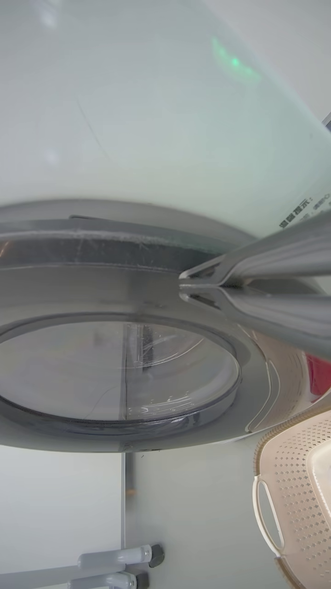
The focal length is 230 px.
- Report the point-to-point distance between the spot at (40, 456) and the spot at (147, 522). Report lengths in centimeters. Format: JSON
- {"estimate_cm": 46.8}
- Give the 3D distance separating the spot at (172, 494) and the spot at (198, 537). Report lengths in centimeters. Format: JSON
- {"estimate_cm": 18.5}
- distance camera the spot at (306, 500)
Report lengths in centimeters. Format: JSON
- {"estimate_cm": 36.6}
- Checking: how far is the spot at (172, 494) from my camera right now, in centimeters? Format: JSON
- {"estimate_cm": 79.0}
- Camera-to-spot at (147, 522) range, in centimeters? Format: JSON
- {"estimate_cm": 80.3}
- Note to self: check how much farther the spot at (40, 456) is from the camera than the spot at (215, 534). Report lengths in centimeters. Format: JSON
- {"estimate_cm": 23.2}
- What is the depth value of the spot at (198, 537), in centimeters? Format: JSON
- {"estimate_cm": 62.6}
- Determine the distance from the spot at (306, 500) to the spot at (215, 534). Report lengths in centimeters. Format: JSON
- {"estimate_cm": 38.7}
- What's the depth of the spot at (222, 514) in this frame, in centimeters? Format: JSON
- {"estimate_cm": 58.4}
